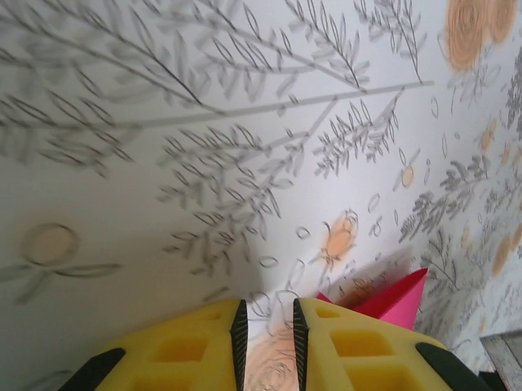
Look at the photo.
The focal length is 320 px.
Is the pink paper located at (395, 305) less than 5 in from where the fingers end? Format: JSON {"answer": true}
